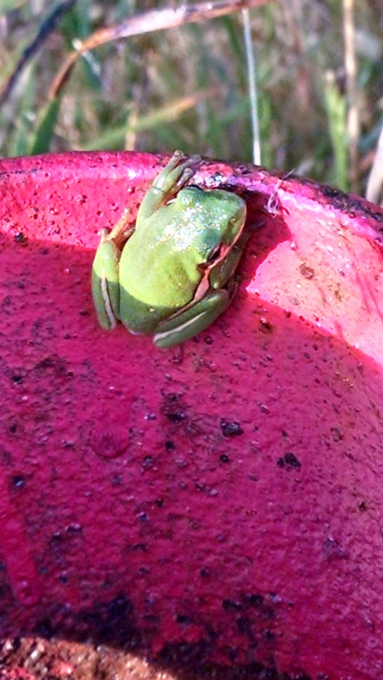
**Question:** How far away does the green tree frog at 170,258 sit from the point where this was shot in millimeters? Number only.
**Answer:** 224

